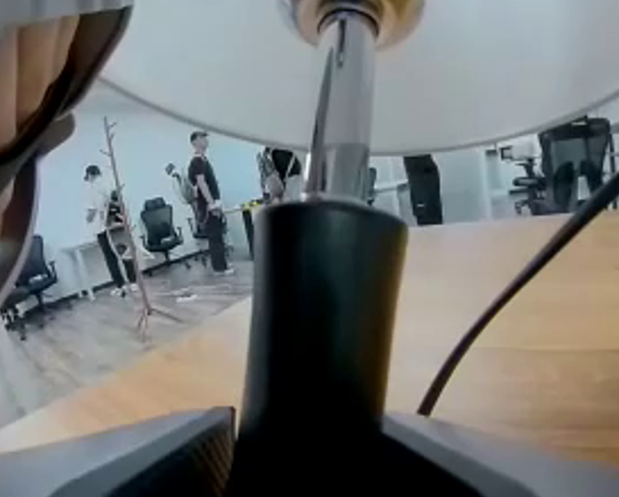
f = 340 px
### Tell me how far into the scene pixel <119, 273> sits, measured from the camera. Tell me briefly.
The distance from the camera to pixel <119, 273> is 4.05 metres.

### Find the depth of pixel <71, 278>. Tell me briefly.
Pixel <71, 278> lies at roughly 3.92 metres from the camera.

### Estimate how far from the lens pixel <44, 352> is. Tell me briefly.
The range from the camera to pixel <44, 352> is 2.38 metres.

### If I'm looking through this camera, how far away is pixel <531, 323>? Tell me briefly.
Judging by eye, pixel <531, 323> is 0.28 metres from the camera.

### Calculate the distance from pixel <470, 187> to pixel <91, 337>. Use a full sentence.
Taking depth into account, pixel <470, 187> and pixel <91, 337> are 4.17 metres apart.

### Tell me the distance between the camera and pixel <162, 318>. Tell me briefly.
From the lens, pixel <162, 318> is about 2.84 metres away.

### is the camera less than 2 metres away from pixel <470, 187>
No.

